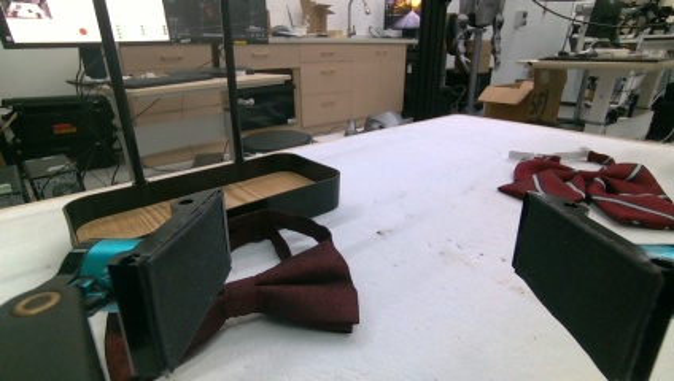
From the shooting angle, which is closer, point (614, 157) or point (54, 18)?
point (614, 157)

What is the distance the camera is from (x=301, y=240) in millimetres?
259

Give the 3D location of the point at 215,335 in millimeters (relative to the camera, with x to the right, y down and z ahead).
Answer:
(-62, 74, 175)

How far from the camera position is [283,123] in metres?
3.007

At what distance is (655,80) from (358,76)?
2161 millimetres

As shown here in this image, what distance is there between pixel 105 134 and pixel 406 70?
2.789 m

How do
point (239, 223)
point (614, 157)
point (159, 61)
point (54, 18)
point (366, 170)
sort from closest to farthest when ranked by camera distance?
1. point (239, 223)
2. point (366, 170)
3. point (614, 157)
4. point (54, 18)
5. point (159, 61)

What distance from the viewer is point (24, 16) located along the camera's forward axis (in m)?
1.189

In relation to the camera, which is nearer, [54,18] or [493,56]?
[54,18]

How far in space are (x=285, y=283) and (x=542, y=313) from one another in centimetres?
14.1

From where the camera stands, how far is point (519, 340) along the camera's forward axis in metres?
0.170

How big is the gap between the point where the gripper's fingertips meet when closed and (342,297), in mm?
84

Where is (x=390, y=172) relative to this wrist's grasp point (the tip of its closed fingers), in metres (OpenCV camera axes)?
(0.052, -0.029, 0.286)

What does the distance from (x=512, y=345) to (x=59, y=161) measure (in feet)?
5.953

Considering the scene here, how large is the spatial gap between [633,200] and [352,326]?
285 mm

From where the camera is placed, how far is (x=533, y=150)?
1.562 feet

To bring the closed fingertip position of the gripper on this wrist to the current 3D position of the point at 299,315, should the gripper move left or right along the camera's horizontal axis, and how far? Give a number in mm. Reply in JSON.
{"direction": "left", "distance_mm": 29}

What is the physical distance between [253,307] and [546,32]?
585.3 centimetres

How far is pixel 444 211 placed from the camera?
0.303 meters

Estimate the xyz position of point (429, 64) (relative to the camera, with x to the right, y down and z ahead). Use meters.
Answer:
(0.393, -0.536, 1.460)

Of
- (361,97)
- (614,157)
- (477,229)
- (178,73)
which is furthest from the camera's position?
(361,97)

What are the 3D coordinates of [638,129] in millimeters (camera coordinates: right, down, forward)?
(1862, -379, 2118)

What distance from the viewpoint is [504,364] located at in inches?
6.20

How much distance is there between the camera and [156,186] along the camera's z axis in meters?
0.298

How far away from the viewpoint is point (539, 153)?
0.465m

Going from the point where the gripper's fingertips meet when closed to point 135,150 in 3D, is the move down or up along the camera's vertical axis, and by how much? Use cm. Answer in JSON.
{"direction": "up", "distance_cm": 4.0}

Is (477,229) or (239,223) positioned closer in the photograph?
(239,223)
